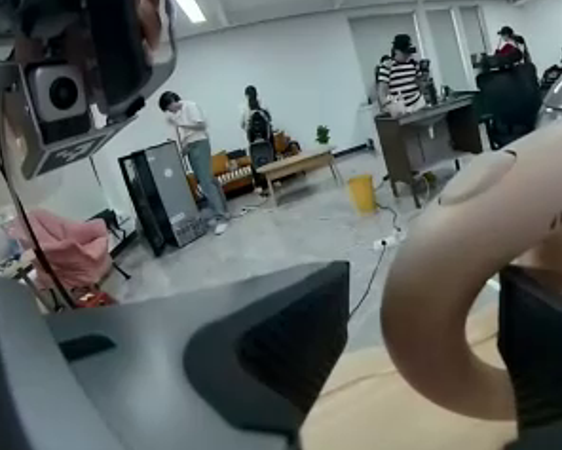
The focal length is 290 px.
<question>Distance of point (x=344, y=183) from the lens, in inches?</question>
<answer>144.3 in</answer>
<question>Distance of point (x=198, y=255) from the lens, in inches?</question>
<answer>123.8 in</answer>
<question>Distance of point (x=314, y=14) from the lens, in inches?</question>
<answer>170.6 in</answer>
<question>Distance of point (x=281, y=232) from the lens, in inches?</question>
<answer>116.5 in</answer>
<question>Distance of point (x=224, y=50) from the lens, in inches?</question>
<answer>185.9 in</answer>
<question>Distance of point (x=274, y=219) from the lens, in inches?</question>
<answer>132.7 in</answer>
